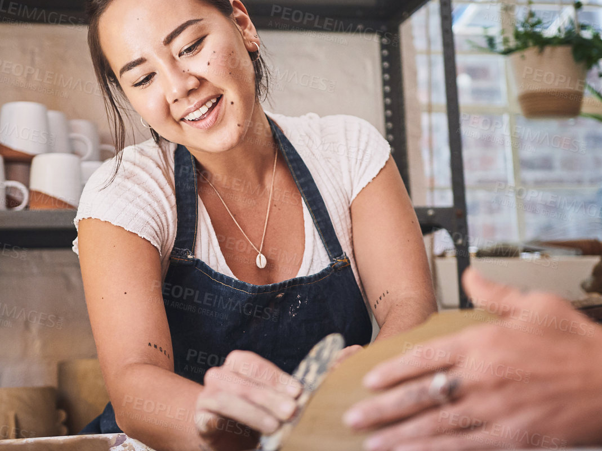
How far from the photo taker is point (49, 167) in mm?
1509

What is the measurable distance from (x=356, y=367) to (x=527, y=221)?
2472 mm

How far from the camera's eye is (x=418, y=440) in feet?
1.70

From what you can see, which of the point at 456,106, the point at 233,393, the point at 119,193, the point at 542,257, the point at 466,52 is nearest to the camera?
the point at 233,393

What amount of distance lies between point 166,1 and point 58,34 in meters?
0.92

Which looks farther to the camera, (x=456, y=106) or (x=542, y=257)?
(x=542, y=257)

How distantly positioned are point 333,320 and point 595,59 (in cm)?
145

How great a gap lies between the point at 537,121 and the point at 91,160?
2069mm

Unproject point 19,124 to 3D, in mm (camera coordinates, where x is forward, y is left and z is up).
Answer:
(1550, 637, 229)

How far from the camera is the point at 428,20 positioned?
2456 mm

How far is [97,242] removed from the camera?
1.07m

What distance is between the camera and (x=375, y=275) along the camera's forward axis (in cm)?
126

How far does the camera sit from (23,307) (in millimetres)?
1847

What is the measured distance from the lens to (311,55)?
211 cm

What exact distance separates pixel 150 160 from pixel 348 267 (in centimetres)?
41

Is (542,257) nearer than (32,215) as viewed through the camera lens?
No

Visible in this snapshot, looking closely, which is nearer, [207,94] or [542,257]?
[207,94]

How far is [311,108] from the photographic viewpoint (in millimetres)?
2106

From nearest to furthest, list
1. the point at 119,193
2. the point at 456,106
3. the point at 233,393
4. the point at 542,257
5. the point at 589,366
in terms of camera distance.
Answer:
1. the point at 589,366
2. the point at 233,393
3. the point at 119,193
4. the point at 456,106
5. the point at 542,257

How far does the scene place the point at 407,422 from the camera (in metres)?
0.53

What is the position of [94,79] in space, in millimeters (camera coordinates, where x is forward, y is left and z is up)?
(1897, 570, 405)

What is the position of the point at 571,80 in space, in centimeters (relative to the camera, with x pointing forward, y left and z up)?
(224, -84, 45)

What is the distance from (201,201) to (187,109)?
207 millimetres
